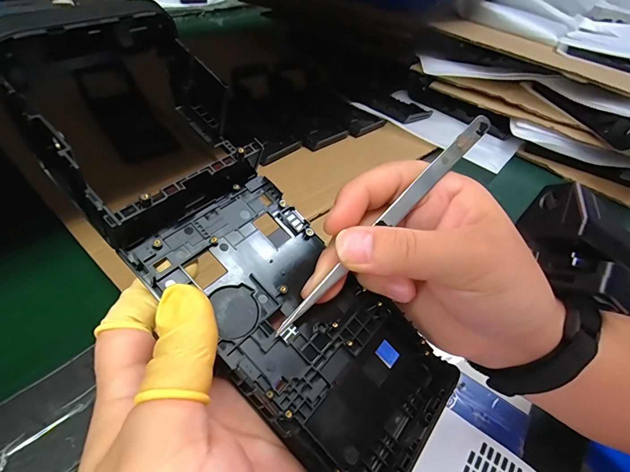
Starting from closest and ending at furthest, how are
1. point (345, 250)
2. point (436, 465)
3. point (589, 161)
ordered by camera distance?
point (345, 250)
point (436, 465)
point (589, 161)

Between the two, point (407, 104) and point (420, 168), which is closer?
point (420, 168)

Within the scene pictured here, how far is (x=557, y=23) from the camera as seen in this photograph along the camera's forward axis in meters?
0.736

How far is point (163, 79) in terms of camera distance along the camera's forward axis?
1.771 feet

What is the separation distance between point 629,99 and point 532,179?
6.43 inches

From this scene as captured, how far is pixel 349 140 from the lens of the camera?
558mm

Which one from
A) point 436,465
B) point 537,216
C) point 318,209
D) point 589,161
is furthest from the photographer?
point 589,161

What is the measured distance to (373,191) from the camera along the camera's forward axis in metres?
0.146

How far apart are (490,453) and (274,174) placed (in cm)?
37.3

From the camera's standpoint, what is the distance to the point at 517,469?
0.249 m

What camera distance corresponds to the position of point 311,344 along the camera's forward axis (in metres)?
0.147

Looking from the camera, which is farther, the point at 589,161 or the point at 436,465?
the point at 589,161

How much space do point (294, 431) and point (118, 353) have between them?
6.7cm

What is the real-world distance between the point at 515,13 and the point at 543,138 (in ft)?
1.277

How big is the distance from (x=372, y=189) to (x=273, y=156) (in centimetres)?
35.4

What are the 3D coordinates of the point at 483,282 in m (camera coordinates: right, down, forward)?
(0.063, 0.017, 0.131)

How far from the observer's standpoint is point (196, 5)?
1.040 meters

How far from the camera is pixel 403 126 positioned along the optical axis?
1.891ft

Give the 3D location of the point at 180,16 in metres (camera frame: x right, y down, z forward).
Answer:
(-0.376, -0.614, 0.981)

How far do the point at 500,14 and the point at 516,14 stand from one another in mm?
35

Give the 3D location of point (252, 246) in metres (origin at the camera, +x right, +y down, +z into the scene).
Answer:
(-0.029, 0.005, 0.160)

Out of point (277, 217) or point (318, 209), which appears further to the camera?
point (318, 209)

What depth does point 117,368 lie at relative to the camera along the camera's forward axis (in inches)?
4.52
